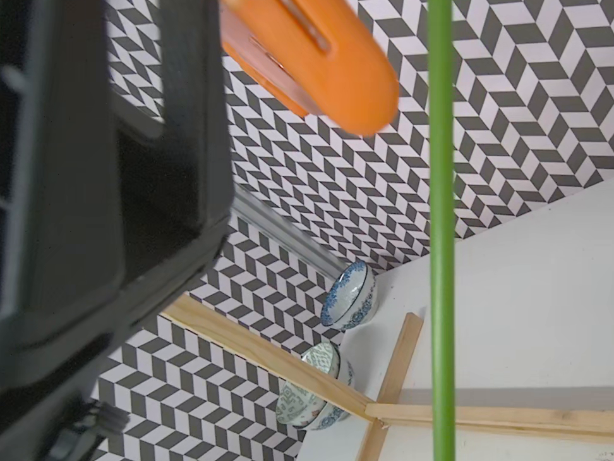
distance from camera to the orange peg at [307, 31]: 74 mm
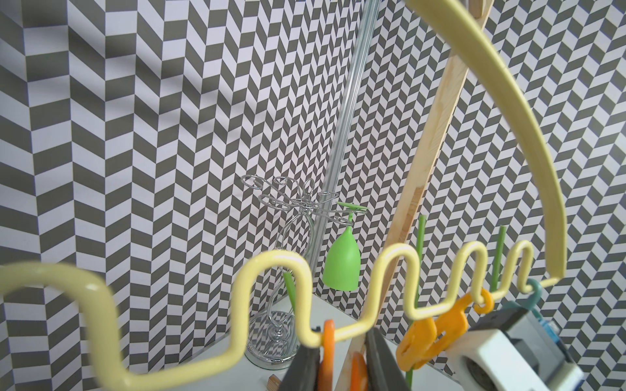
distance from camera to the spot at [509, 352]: 110 mm
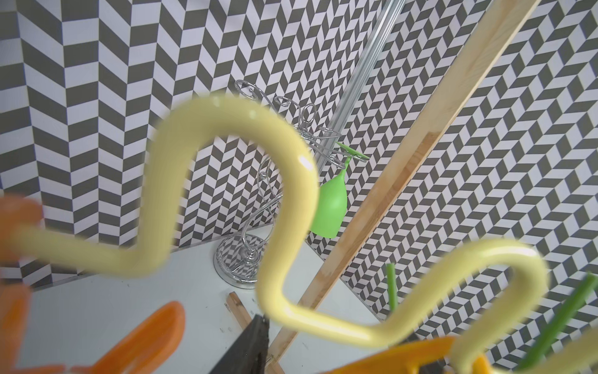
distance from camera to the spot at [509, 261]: 60 mm
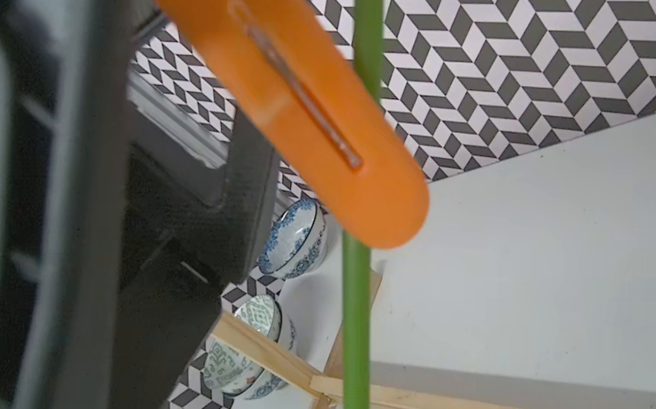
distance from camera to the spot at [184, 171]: 110 mm
